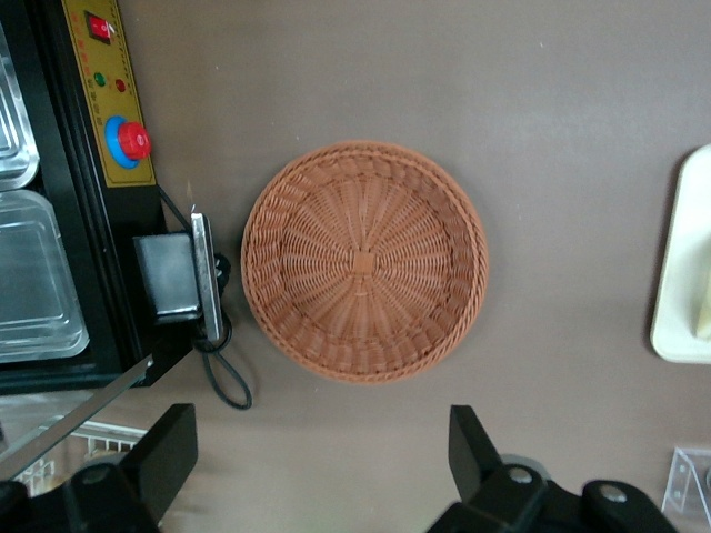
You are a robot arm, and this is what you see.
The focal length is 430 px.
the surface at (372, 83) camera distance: 20 inches
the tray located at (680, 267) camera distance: 21 inches
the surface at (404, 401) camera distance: 24 inches
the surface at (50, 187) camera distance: 17 inches
